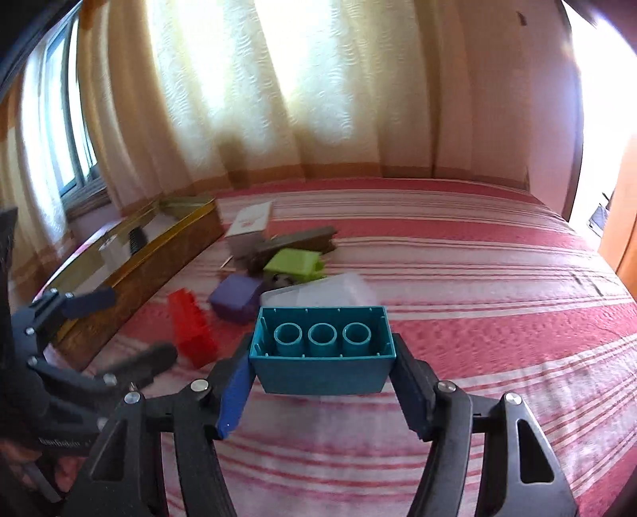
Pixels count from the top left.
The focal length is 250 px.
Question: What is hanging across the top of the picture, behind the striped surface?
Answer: It's a pale, cream-coloured curtain.

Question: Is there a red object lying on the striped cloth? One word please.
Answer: Yes

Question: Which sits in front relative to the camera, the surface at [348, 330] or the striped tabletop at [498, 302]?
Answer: the surface at [348, 330]

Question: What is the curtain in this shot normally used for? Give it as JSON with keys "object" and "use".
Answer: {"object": "curtain", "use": "covering a window to block light and give privacy"}

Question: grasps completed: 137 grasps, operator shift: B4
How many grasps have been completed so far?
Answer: 137 grasps have been completed so far.

